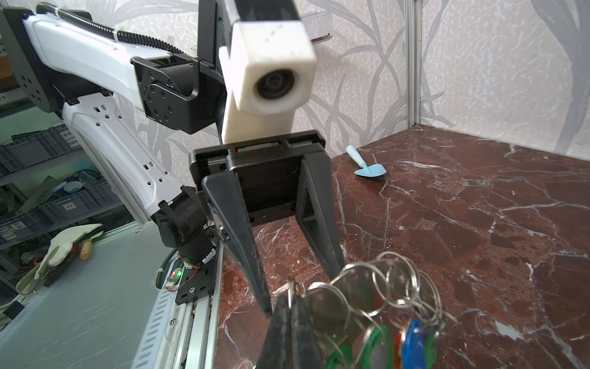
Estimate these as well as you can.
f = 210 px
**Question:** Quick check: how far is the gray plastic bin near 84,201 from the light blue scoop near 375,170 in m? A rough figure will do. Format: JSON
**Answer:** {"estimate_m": 2.21}

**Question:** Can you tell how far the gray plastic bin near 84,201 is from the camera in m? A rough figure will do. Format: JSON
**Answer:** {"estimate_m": 1.69}

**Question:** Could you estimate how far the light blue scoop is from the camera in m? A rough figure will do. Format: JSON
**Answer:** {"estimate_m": 0.54}

